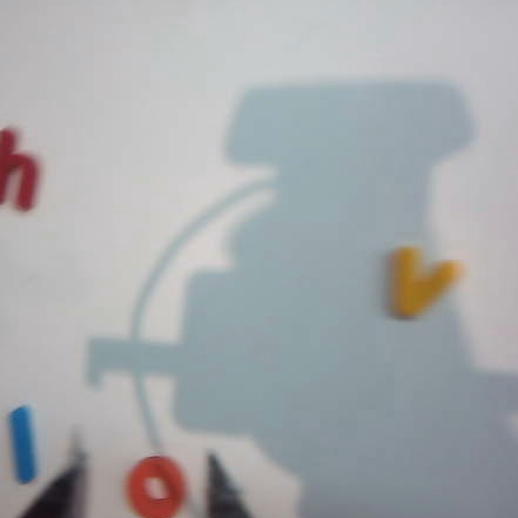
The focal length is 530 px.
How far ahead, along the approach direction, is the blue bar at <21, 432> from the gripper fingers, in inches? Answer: 3.5 inches
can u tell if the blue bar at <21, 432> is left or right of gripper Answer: left
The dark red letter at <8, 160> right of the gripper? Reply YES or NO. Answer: NO
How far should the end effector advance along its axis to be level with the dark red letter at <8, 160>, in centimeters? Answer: 14.4 centimeters
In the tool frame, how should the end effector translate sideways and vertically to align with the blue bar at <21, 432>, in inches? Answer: 2.6 inches left, then 3.8 inches down
